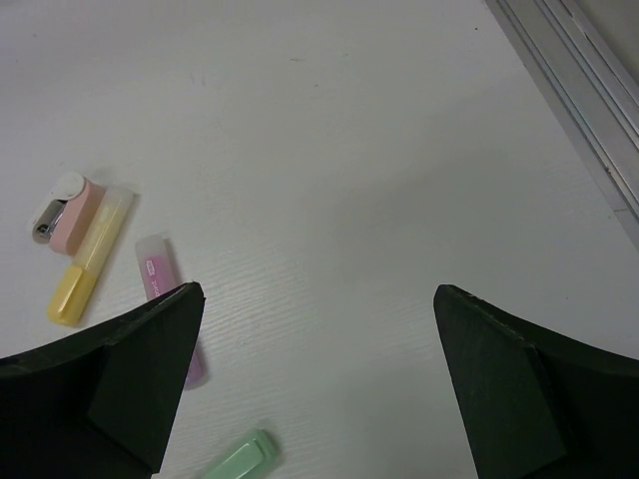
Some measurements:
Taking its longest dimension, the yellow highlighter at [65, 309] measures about 4.6 inches.
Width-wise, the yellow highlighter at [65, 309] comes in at 0.9 inches.
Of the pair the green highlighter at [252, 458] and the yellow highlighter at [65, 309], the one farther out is the yellow highlighter.
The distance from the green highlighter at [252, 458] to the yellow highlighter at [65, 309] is 7.0 inches.
